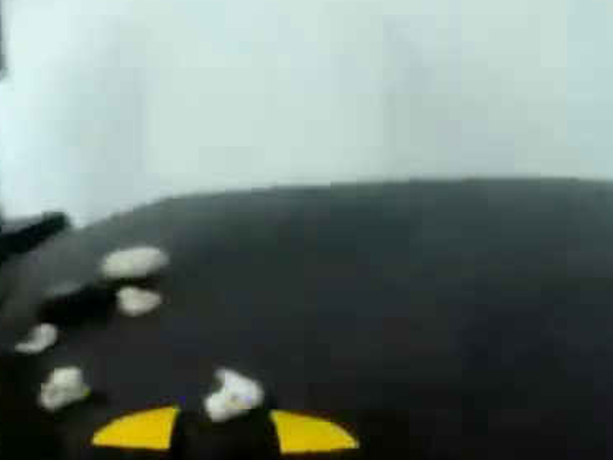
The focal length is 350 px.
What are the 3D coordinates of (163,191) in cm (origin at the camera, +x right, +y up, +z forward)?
(-38.9, 11.1, 89.8)

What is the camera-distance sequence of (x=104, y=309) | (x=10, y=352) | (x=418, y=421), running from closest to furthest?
1. (x=418, y=421)
2. (x=10, y=352)
3. (x=104, y=309)

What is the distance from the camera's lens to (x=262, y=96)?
686mm

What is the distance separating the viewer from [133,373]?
0.167 m

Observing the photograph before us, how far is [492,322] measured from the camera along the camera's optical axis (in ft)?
0.570

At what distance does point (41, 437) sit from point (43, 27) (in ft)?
4.817

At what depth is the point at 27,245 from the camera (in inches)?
38.95

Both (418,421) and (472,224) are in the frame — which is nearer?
(418,421)

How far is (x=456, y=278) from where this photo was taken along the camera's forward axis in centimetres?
23.1

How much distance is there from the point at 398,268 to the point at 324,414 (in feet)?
0.490

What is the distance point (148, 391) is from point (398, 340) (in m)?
0.134

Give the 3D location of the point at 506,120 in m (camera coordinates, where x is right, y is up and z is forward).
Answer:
(0.349, 0.184, 0.499)

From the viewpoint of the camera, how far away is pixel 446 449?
0.340ft

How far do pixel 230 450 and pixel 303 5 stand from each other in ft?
2.279

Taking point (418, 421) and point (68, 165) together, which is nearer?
point (418, 421)

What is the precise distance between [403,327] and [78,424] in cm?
18.1

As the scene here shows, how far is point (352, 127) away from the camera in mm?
631

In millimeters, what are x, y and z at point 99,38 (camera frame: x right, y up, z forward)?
(-582, 605, 802)

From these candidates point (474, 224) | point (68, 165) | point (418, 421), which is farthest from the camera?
point (68, 165)

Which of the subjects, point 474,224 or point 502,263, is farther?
point 474,224

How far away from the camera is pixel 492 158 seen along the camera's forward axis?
53.4 cm

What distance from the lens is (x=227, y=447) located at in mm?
119
